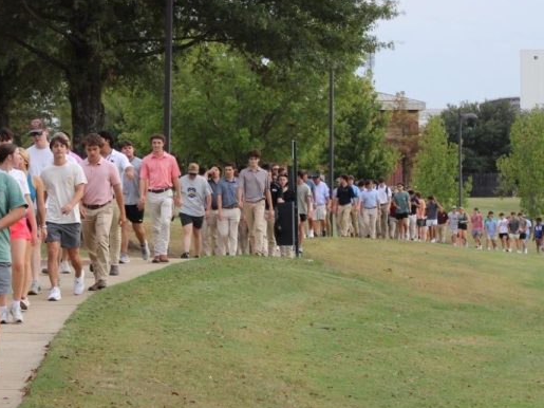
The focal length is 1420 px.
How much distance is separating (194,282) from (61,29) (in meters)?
10.6

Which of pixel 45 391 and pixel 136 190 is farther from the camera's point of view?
pixel 136 190

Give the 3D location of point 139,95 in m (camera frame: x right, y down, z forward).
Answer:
(-3.86, -3.16, 41.54)

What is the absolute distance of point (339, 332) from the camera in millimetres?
19286

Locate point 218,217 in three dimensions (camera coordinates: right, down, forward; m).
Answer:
(-0.91, 0.22, 24.04)

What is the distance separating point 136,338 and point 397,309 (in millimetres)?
8729

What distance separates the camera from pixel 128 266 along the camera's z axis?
21.7 metres

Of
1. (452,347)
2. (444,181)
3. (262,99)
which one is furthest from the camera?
(444,181)

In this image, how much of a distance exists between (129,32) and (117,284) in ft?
37.6

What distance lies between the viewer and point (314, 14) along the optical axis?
1150 inches

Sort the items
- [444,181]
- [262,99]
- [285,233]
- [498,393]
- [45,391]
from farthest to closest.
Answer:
[444,181], [262,99], [285,233], [498,393], [45,391]

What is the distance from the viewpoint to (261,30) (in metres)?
27.9

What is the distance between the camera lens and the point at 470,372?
18.2m

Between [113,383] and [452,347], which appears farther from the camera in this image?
[452,347]

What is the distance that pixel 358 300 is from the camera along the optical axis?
22.6m

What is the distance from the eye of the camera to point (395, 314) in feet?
72.4

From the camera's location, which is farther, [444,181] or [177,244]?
[444,181]

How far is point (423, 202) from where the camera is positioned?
49852 millimetres

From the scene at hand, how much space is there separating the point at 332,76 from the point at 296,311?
64.6 ft

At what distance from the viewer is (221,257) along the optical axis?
76.2 ft

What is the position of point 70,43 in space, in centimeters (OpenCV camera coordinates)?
(-416, -330, 2932)

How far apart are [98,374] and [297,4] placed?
17.4 metres

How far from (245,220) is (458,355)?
23.2 ft
